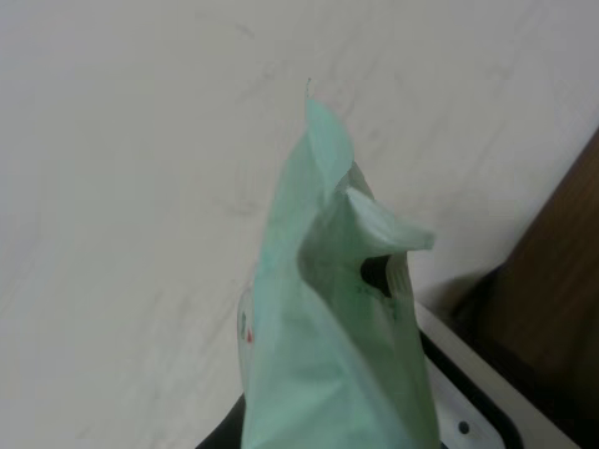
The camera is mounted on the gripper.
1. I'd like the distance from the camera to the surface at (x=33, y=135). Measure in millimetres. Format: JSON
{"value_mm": 196}
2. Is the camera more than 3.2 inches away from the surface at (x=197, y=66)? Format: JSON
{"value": true}
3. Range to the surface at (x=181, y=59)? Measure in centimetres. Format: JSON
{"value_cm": 19.5}
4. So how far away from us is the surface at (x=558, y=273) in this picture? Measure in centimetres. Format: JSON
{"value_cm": 21.9}
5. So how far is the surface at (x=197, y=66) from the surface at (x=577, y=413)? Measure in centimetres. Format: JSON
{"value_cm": 24.1}
